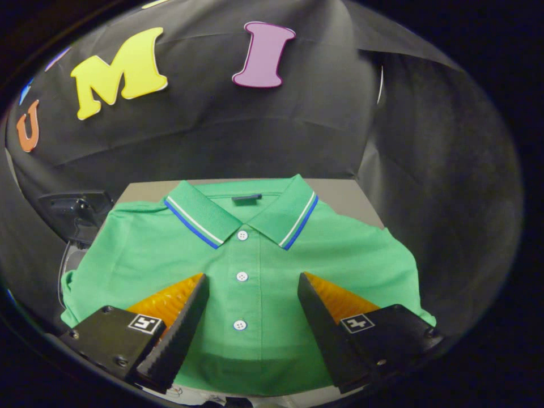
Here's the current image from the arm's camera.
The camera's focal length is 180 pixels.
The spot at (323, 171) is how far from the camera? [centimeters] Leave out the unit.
61.7
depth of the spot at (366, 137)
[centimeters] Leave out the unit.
49.7
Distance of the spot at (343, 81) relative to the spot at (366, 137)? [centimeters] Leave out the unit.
22.3
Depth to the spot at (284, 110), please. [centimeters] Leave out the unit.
48.3
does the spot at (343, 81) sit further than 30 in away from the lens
no
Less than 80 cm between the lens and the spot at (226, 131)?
yes
